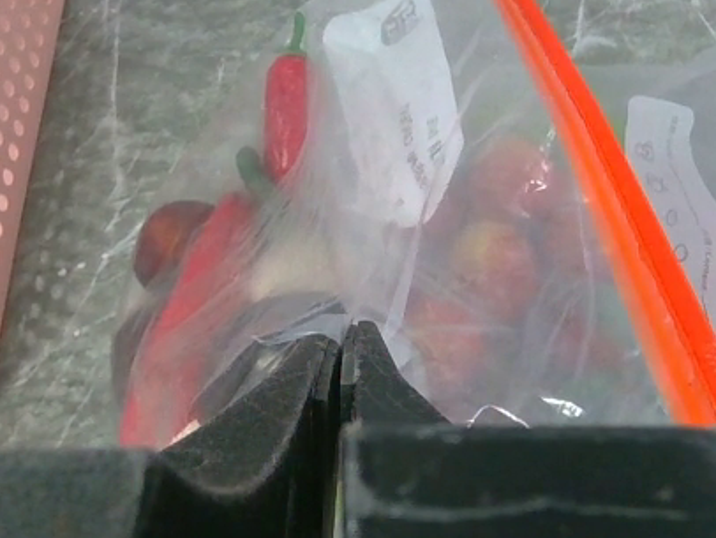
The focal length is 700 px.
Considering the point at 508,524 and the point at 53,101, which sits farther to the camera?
the point at 53,101

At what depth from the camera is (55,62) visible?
416 millimetres

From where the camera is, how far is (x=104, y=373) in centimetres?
34.8

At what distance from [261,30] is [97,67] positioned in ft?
0.33

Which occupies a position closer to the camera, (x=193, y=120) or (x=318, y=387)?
(x=318, y=387)

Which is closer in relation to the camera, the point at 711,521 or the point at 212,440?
the point at 711,521

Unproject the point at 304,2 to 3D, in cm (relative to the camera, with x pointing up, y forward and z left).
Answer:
(16.0, 41.1, 3.2)

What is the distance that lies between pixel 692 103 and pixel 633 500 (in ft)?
1.24

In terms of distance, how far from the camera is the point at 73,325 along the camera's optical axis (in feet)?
1.18

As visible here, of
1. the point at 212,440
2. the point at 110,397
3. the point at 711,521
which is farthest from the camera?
the point at 110,397

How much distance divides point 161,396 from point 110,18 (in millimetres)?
242

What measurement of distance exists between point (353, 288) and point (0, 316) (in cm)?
19.8

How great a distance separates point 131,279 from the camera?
1.191 ft

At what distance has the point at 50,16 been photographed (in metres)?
0.41

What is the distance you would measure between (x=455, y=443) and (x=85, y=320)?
0.35 meters

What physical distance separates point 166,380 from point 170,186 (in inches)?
4.33

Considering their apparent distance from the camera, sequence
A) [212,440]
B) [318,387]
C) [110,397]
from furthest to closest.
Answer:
[110,397] → [318,387] → [212,440]

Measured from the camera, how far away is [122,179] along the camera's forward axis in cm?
38.4

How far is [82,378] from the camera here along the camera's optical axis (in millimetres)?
348

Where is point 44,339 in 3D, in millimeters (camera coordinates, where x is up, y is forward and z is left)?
(-36, 357, 160)

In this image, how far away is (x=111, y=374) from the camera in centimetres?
34.7

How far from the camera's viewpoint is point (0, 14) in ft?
1.18

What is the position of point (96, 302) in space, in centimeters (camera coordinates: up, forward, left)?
(-1.7, 36.1, 13.5)
